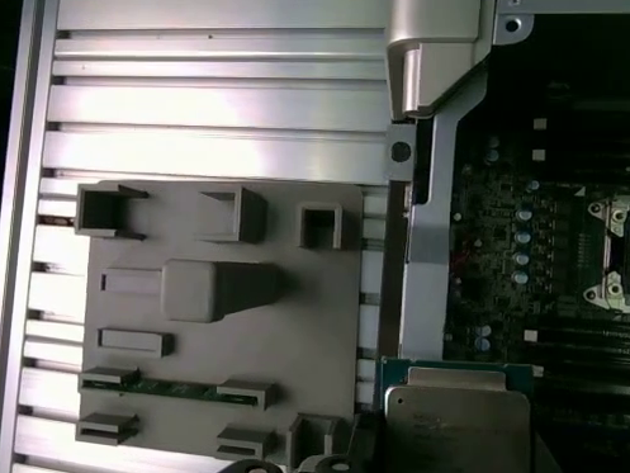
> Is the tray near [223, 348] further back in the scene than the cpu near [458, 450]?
Yes
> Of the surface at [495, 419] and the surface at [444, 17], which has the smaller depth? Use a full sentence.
In the comparison between the surface at [495, 419] and the surface at [444, 17], the closer to the camera is the surface at [495, 419].
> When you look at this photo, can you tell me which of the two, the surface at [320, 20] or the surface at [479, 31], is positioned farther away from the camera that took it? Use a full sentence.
Of the surface at [320, 20] and the surface at [479, 31], the more remote from the camera is the surface at [320, 20].
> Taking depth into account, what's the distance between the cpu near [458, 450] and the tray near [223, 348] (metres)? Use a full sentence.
The 3D distance between the cpu near [458, 450] and the tray near [223, 348] comes to 0.251 meters.
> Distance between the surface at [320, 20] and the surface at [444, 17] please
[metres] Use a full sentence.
The straight-line distance between the surface at [320, 20] and the surface at [444, 17] is 0.190 meters.
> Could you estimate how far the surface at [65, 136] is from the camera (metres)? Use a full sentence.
The estimated depth of the surface at [65, 136] from the camera is 0.404 meters.
